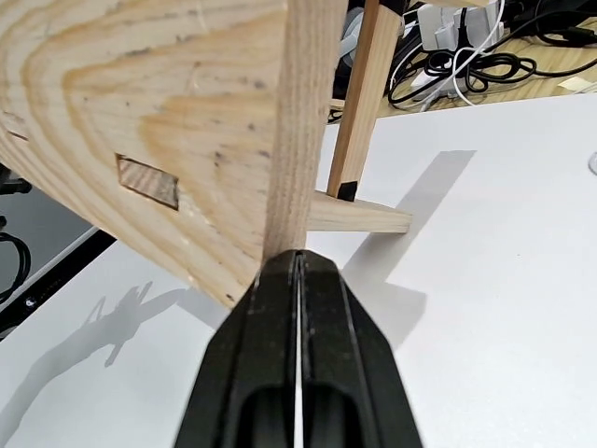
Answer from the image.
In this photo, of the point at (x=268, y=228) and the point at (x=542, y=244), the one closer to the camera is the point at (x=268, y=228).
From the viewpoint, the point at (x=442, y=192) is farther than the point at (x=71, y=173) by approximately 5.0 inches.
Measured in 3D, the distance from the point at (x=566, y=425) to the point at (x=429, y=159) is 10.8 inches.
